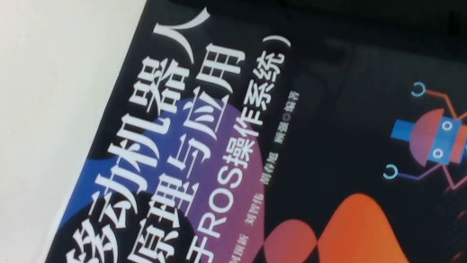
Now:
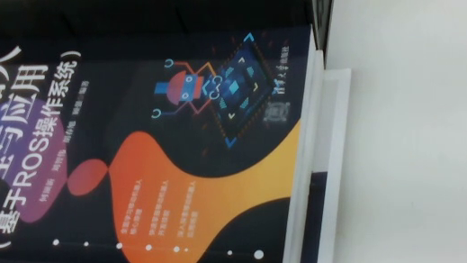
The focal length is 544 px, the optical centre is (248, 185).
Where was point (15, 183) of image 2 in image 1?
[201, 227]
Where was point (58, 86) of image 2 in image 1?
[258, 90]
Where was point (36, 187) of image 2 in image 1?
[225, 242]
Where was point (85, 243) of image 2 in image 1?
out of view
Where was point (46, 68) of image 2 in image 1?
[242, 55]
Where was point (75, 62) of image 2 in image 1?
[282, 56]
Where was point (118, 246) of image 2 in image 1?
out of view
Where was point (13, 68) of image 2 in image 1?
[198, 43]
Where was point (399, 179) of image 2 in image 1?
out of view
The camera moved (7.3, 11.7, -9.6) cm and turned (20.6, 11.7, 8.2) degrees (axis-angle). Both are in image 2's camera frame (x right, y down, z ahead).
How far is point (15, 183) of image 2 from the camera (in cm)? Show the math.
Same point in image 1: (201, 227)
Lens distortion: small
Corrected for the turn = (201, 227) rotated by (-20.6, -11.7, -8.2) degrees = (96, 462)
Shift in y = 462 - 183 = 279 px
Pixels from centre = 462 - 185 = 277 px
Depth = (focal length * move down - pixels from centre * move ahead) / shift = (544 * 11.7 - 277 * (-9.6)) / 279 = (6364.8 - (-2659.2)) / 279 = 9024 / 279 = 32.3 cm
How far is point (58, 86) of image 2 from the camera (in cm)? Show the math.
Same point in image 1: (258, 90)
Lens distortion: small
Corrected for the turn = (258, 90) rotated by (-20.6, -11.7, -8.2) degrees = (145, 296)
Shift in y = 296 - 86 = 210 px
Pixels from centre = 296 - 185 = 111 px
Depth = (focal length * move down - pixels from centre * move ahead) / shift = (544 * 11.7 - 111 * (-9.6)) / 210 = (6364.8 - (-1065.6)) / 210 = 7430.4 / 210 = 35.4 cm
